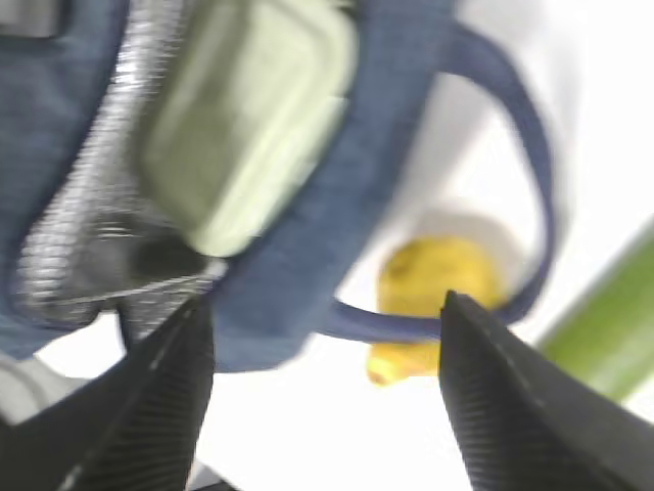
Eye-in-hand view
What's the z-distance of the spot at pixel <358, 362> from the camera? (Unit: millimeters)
The spot at pixel <358, 362> appears at a camera distance of 341 millimeters.

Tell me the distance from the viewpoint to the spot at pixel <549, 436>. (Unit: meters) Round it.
The spot at pixel <549, 436> sits 0.07 meters from the camera.

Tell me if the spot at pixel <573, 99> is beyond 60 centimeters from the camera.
No.

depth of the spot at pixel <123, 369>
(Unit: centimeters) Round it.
The estimated depth of the spot at pixel <123, 369> from the camera is 9 centimeters.

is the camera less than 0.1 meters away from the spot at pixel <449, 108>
No.

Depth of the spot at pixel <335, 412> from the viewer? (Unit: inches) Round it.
Measured from the camera, the spot at pixel <335, 412> is 14 inches away.

